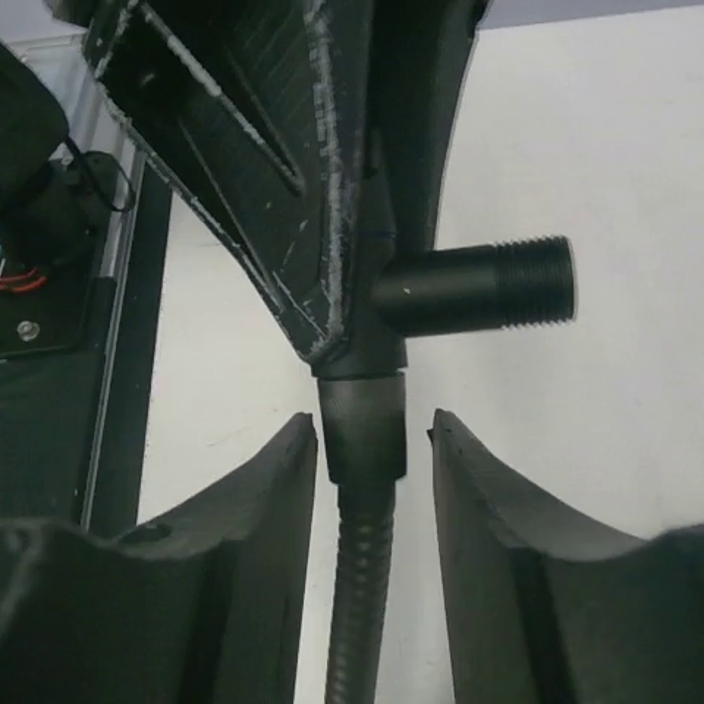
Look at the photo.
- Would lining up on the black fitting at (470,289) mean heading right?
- yes
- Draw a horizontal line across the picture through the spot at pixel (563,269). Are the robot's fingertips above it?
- No.
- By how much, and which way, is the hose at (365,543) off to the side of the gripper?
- About 0.2 centimeters to the left, I think.
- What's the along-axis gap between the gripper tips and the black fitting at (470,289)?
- It's 1.0 centimeters.
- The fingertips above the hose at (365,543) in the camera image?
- Yes.
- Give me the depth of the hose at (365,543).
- Its depth is about 13.6 centimeters.
